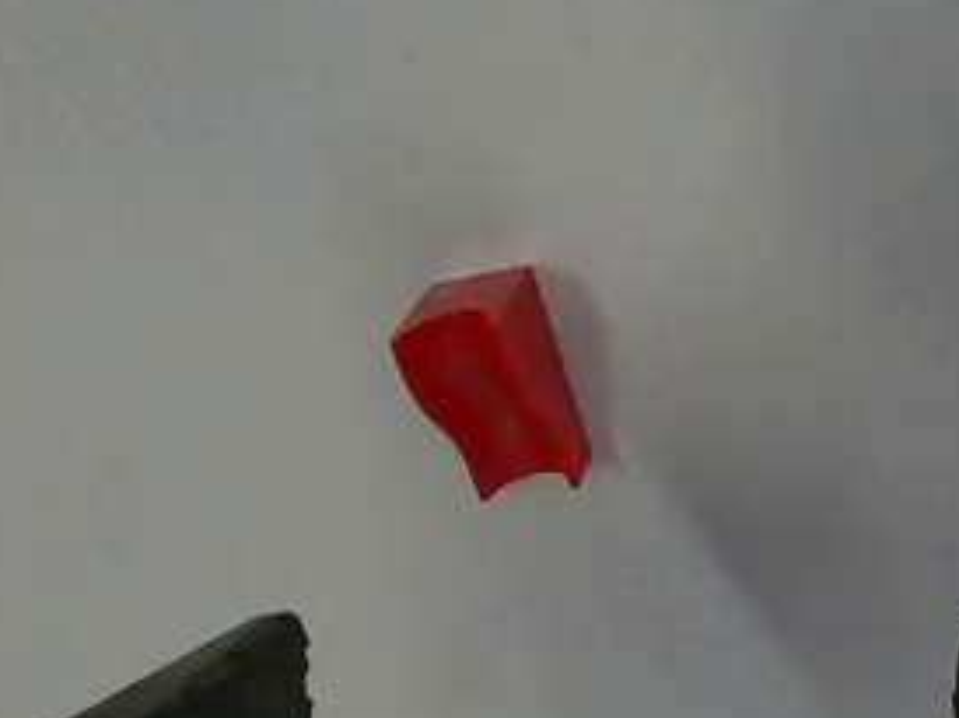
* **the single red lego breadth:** 2.1 centimetres
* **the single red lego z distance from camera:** 18.9 centimetres
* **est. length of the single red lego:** 3.1 centimetres
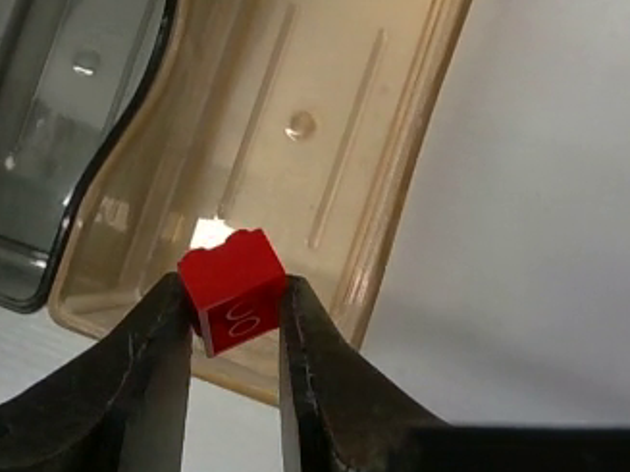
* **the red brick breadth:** 1.7 centimetres
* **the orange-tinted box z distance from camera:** 25.8 centimetres
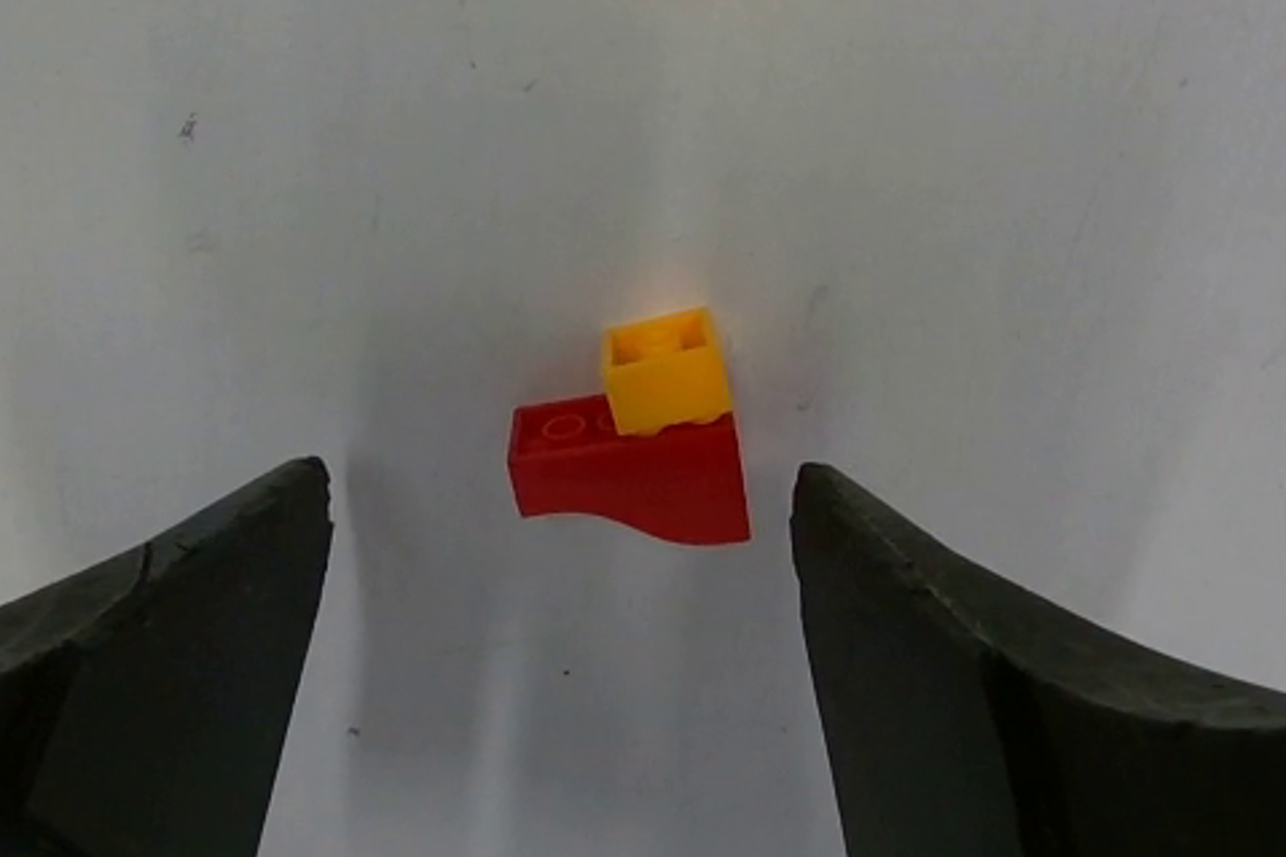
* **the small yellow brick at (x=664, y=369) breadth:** 1.6 centimetres
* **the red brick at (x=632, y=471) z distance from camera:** 14.5 centimetres
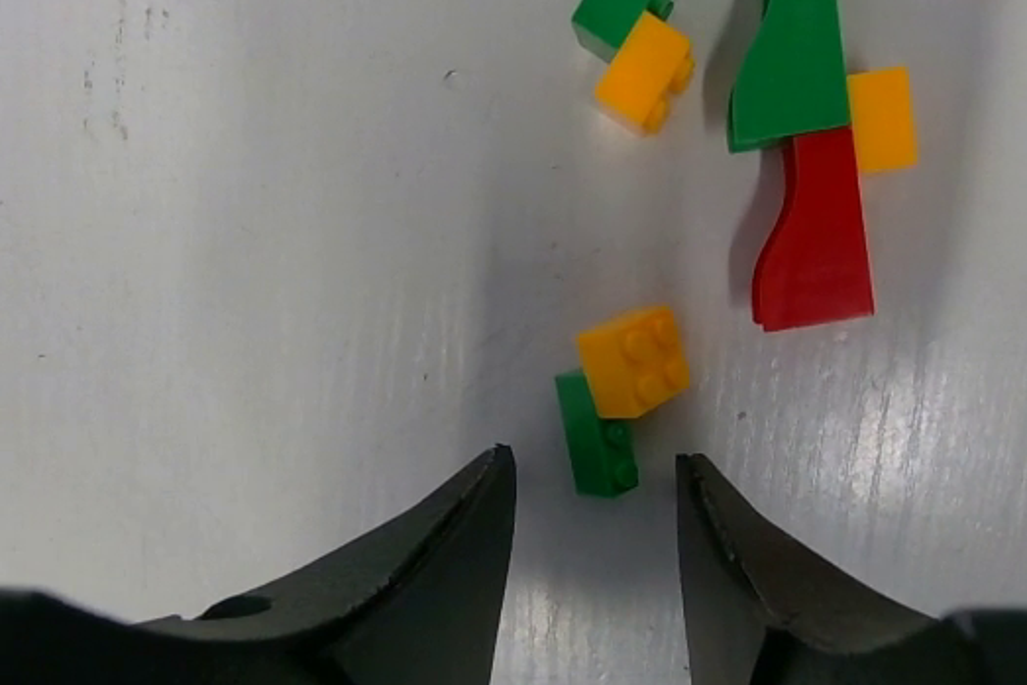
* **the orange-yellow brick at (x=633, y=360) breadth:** 1.8 centimetres
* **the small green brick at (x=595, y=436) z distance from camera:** 14.3 centimetres
